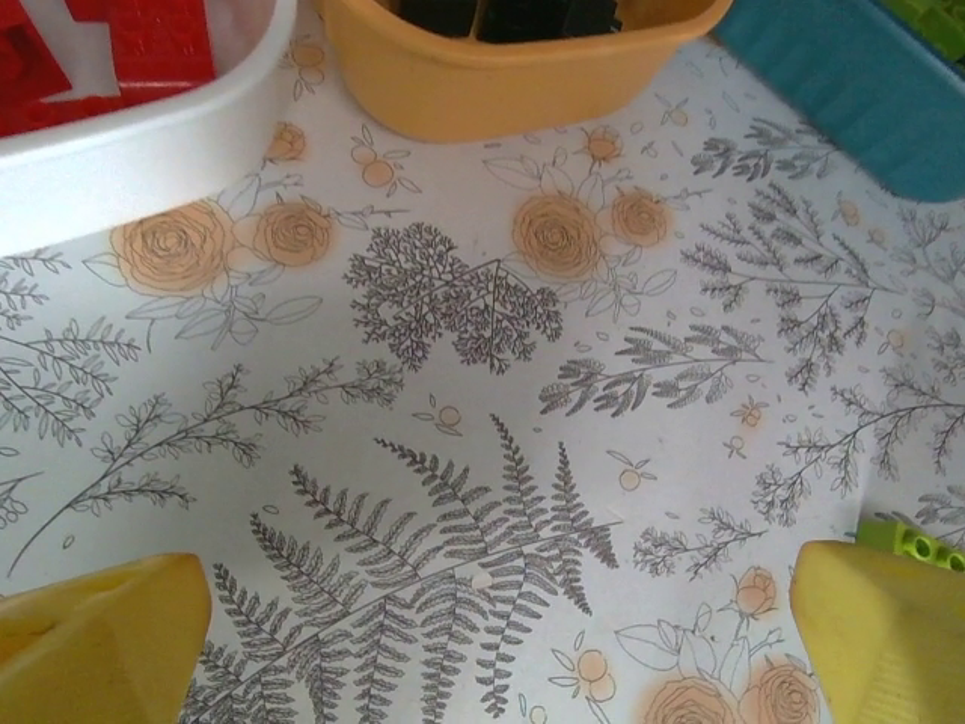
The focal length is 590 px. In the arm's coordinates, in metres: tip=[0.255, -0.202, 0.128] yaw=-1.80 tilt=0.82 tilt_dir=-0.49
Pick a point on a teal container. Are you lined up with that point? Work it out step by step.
Teal container: at (846, 76)
Spot straight below the gripper: (407, 572)
Offset right in the picture: about 0.189 m
Offset up in the picture: about 0.212 m
Picture right, in the arm's axes = (cos(yaw), sin(yaw)) = (cos(-1.80), sin(-1.80)) = (-0.227, -0.974)
Picture up, in the arm's axes = (-sin(yaw), cos(yaw)) = (0.974, -0.227)
Move = offset right * picture right + offset up * picture up = 0.189 * (-0.227, -0.974) + 0.212 * (0.974, -0.227) = (0.164, -0.232) m
New position = tip + move = (0.255, -0.202) + (0.164, -0.232) = (0.419, -0.434) m
Distance to move = sqrt(0.164^2 + (-0.232)^2) = 0.284 m
Lined up (within 0.02 m)? 0.284 >= 0.02, so no
